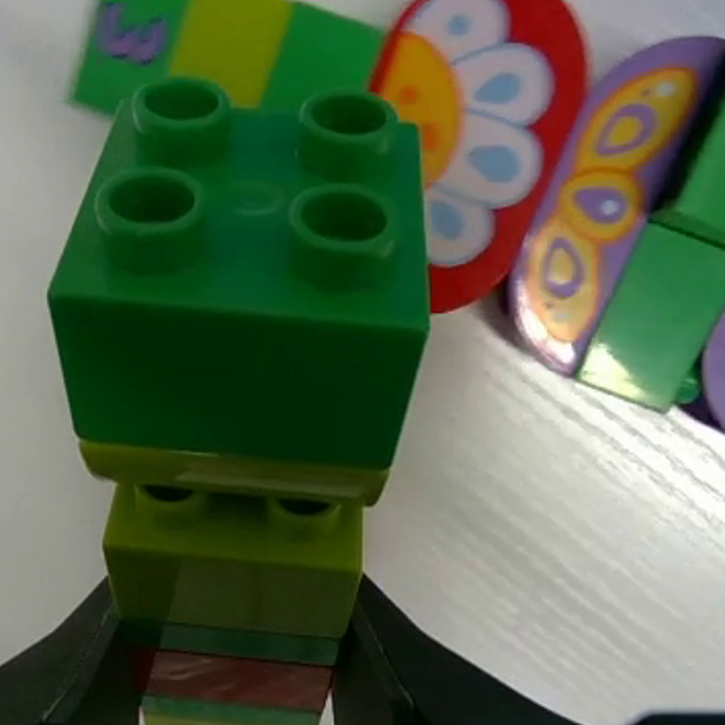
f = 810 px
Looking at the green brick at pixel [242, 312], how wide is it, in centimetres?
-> 3.1 cm
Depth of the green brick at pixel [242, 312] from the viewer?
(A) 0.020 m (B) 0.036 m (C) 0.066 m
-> C
